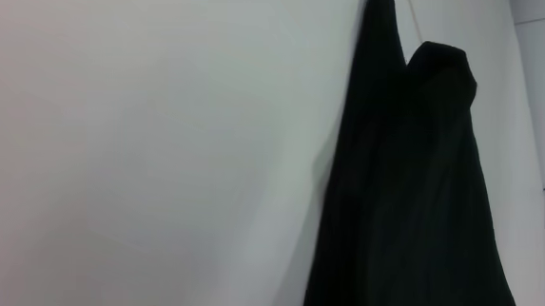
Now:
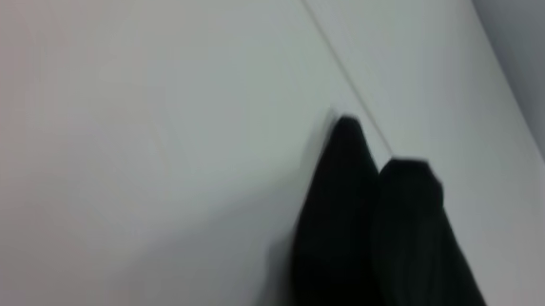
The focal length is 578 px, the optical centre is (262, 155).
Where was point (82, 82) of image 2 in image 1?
out of view
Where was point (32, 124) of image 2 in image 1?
out of view
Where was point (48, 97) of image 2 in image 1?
out of view
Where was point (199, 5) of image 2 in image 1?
out of view
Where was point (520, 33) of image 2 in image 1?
out of view
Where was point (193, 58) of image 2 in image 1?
out of view
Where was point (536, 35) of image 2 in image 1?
out of view
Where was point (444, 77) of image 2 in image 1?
out of view
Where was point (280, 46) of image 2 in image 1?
out of view
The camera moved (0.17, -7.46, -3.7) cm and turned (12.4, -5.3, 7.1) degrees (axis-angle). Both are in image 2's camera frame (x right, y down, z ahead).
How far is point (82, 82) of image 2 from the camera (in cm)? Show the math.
Match in image 1: out of view, so can't triangulate
Depth ≈ 18.6 cm
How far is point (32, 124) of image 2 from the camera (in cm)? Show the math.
Match in image 1: out of view, so can't triangulate
Depth ≈ 16.5 cm
